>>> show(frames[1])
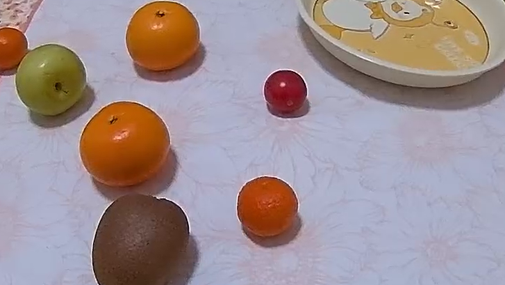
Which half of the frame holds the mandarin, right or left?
left
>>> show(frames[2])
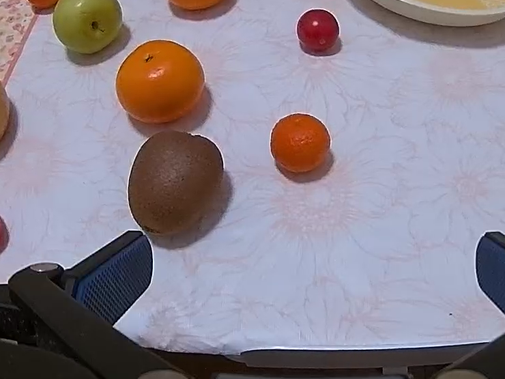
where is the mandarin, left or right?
left
